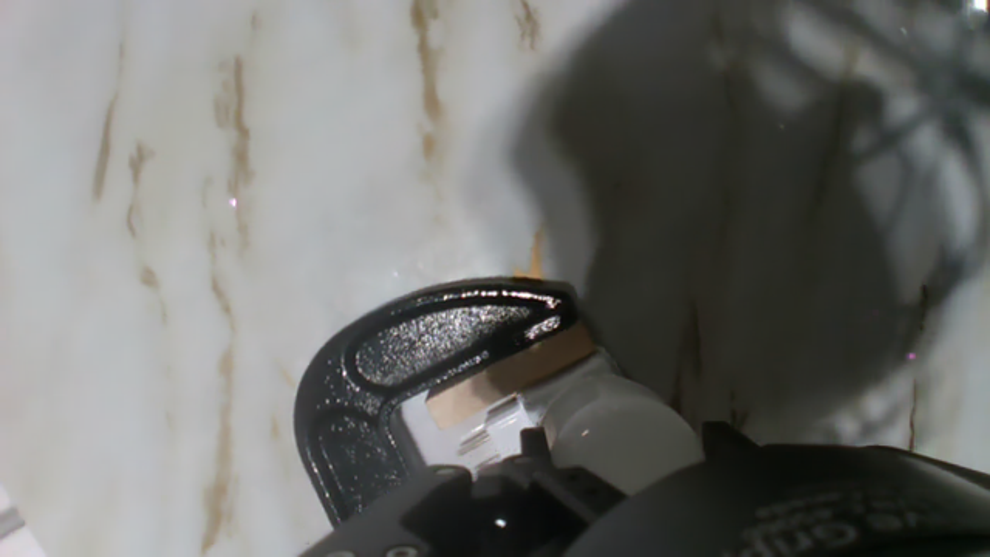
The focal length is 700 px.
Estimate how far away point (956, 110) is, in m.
0.321
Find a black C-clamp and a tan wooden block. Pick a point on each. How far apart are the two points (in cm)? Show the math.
Black C-clamp: at (410, 372), depth ≈ 30.9 cm
Tan wooden block: at (503, 372), depth ≈ 30.1 cm
Difference across the image ≈ 4.1 cm
Depth difference = 30.9 - 30.1 = 0.8 cm
Distance = sqrt(difference across the image^2 + depth difference^2) = sqrt(4.1^2 + 0.8^2) = 4.2 cm
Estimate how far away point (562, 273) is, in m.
0.323
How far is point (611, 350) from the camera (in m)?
0.323
